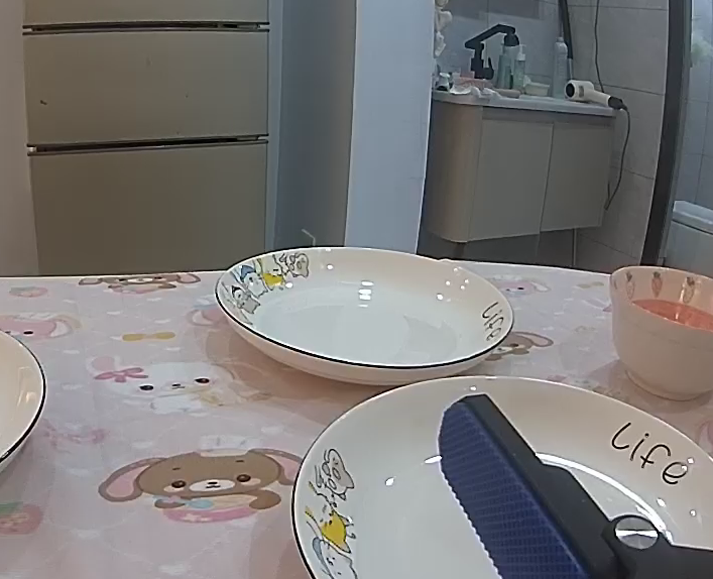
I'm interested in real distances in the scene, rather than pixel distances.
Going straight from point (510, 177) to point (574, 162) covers 1.0 feet.
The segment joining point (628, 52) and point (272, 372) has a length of 7.2 feet.
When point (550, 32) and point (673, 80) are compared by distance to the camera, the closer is point (673, 80).
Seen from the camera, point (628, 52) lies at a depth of 6.7 feet.
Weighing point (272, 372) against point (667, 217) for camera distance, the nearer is point (272, 372).
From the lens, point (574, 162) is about 6.4 feet away.
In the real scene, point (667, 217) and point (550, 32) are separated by 2.8 feet, point to point.
